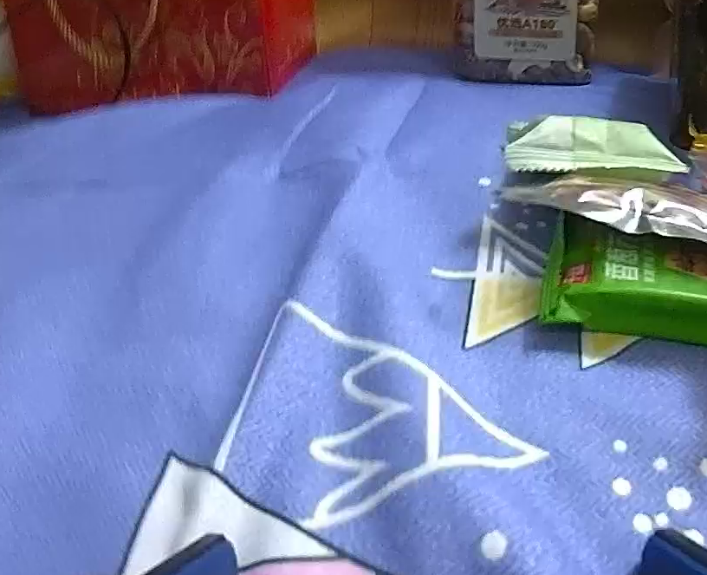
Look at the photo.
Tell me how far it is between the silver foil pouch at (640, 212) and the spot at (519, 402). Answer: 6.9 cm
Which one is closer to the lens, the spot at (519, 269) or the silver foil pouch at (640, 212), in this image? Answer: the silver foil pouch at (640, 212)
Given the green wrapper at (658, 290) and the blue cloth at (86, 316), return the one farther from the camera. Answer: the blue cloth
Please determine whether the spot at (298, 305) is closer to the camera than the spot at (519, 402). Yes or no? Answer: no
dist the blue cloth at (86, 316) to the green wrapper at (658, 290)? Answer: 19.9 cm
